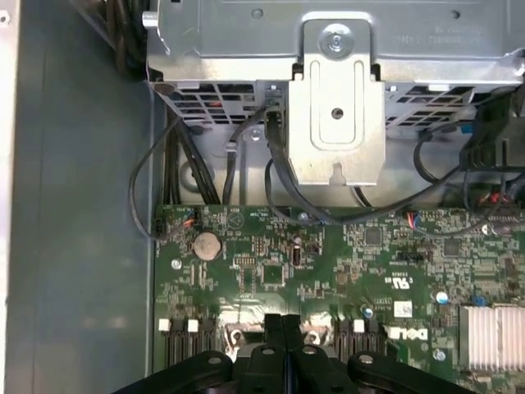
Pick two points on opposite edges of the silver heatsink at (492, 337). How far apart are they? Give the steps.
Real size ≈ 4.3 cm
Edges: (492, 308), (492, 370)
Apparent size = 370 − 308 = 62 px
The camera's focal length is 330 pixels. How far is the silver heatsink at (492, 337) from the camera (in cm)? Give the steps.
Depth = focal length × real size ÷ apparent size = 330 × 4.3 ÷ 62 = 22.9 cm
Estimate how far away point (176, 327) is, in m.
0.225
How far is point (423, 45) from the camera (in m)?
0.163
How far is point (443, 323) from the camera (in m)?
0.236
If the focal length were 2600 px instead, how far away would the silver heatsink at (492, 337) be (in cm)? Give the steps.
Depth = focal length × real size ÷ apparent size = 2600 × 4.3 ÷ 62 = 180.3 cm
